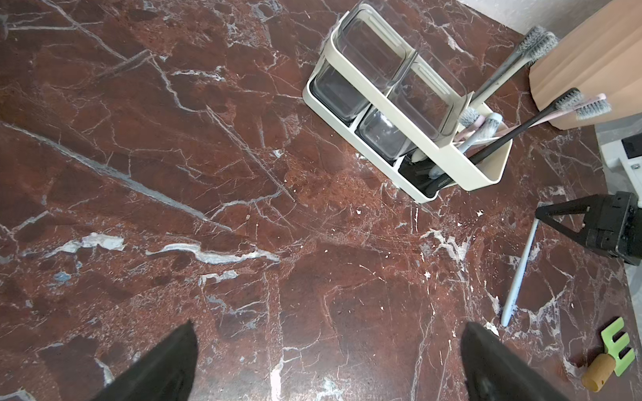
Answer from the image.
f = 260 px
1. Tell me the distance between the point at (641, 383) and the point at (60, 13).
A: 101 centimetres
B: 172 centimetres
A: 101 centimetres
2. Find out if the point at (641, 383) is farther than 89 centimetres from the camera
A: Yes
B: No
B: No
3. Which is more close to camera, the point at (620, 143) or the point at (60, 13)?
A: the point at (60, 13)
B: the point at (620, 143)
A: the point at (60, 13)
